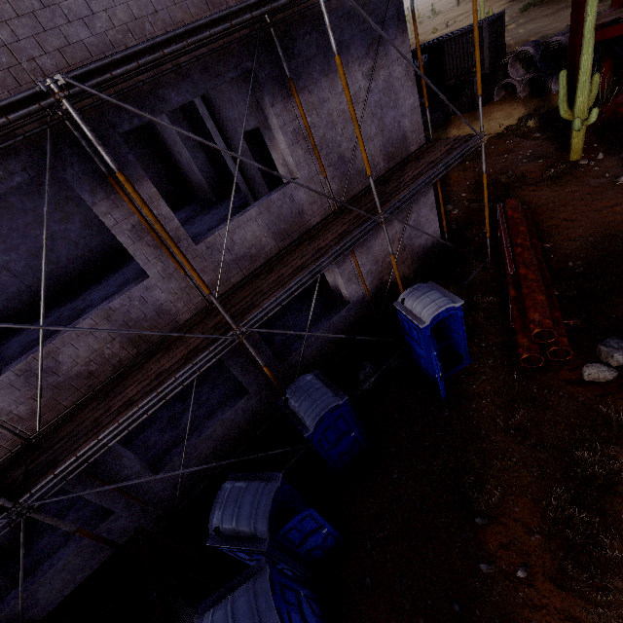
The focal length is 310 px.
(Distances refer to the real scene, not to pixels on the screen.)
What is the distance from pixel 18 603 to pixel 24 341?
6621 millimetres

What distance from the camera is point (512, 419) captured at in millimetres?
6676

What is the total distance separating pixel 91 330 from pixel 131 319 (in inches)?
78.5

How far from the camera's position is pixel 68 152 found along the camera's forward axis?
16.2 feet

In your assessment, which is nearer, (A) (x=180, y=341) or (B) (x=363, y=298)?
(A) (x=180, y=341)

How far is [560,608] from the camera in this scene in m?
4.71

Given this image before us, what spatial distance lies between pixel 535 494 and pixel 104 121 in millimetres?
9988

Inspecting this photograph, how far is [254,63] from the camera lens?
19.4 ft

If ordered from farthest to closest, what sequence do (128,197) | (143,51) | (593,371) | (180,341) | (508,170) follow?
(508,170)
(593,371)
(180,341)
(128,197)
(143,51)

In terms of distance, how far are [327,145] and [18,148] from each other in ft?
19.0

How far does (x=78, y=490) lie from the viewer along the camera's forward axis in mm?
6633

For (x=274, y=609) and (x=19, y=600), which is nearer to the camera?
(x=274, y=609)

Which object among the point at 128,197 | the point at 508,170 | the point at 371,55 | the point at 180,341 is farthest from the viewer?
the point at 508,170

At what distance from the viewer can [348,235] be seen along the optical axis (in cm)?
684

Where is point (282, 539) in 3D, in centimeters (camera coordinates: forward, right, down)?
(522, -48, 383)

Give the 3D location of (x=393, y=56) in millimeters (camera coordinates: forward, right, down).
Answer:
(7859, 2075, -6423)

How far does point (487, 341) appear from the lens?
28.2 feet

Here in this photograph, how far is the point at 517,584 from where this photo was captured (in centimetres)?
505

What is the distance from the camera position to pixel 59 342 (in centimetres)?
564

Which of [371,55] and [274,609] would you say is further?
[371,55]

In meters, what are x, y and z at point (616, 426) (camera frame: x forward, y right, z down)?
(6.01, 5.89, 2.23)

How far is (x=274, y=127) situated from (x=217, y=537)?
26.4 feet

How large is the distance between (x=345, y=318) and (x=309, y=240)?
10.6 feet
